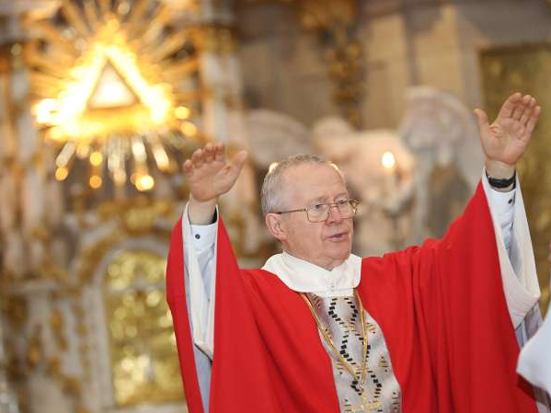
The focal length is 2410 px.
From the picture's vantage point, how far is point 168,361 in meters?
19.5

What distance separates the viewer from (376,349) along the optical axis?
8734mm

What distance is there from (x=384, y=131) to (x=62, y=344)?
145 inches

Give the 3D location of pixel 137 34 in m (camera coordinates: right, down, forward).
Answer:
(-1.14, -1.43, 19.95)

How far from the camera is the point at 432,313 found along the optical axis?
8.82m

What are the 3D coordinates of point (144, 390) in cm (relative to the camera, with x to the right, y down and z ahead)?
(-104, 147, 1925)

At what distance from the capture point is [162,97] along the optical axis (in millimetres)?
19704

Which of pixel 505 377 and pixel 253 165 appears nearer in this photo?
pixel 505 377

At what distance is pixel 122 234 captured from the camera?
61.9ft

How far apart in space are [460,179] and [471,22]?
2358 millimetres

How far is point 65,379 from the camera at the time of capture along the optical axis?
61.0 ft

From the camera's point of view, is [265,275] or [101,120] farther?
[101,120]

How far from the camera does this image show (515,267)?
8453 millimetres

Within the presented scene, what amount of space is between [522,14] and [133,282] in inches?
164

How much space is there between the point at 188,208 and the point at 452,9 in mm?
11968

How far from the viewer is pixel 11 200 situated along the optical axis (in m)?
19.3

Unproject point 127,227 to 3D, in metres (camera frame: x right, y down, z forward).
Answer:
(-1.16, 0.17, 18.86)

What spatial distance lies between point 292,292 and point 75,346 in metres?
10.1

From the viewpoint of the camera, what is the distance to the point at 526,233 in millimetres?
8390

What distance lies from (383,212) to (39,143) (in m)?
2.94

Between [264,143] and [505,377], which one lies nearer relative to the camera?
[505,377]
